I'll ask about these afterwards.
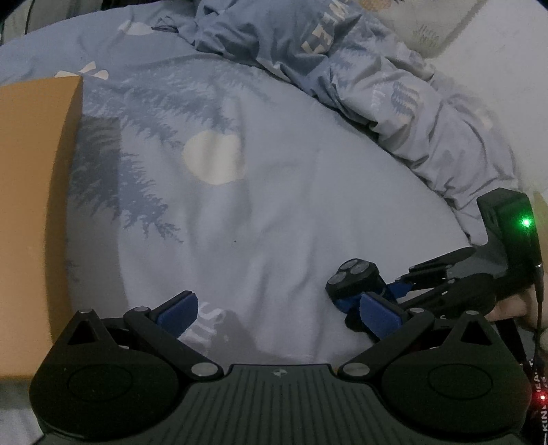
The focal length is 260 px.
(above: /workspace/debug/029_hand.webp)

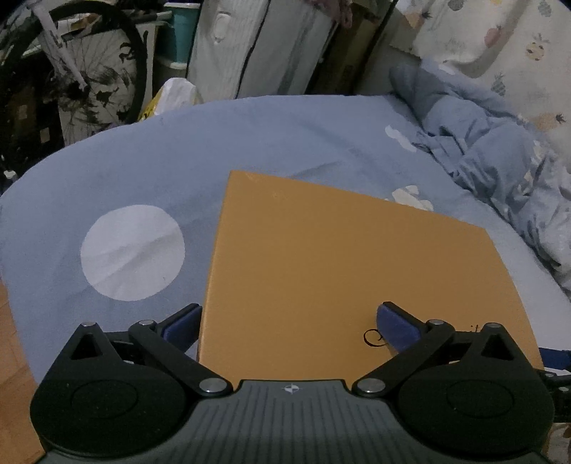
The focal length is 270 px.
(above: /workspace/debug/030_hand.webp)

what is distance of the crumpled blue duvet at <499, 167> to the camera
482 millimetres
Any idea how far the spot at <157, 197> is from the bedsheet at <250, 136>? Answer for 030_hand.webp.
171 millimetres
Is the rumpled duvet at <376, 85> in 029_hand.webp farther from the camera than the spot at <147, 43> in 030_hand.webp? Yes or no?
no
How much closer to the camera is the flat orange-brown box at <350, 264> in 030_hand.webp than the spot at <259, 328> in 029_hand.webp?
30 millimetres
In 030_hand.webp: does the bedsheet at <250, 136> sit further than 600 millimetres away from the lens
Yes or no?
no
